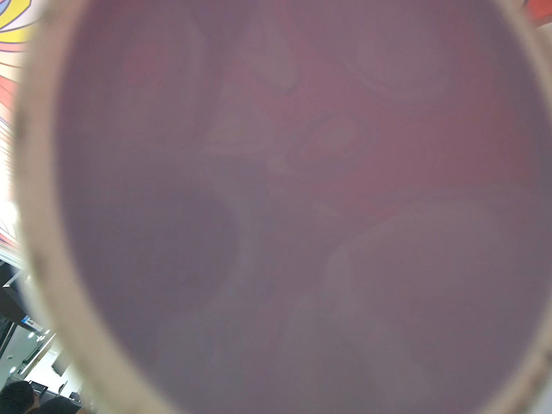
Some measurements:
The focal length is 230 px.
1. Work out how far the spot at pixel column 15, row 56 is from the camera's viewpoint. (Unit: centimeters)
46.8 cm.
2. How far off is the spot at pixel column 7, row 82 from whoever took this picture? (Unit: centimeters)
47.6 cm.
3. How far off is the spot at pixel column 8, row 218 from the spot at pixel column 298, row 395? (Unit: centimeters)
92.7 cm.
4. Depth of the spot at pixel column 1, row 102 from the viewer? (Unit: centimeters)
48.4 cm.
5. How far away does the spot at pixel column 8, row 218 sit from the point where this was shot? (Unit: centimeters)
56.2 cm.
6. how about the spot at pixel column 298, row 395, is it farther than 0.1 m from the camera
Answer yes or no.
No.
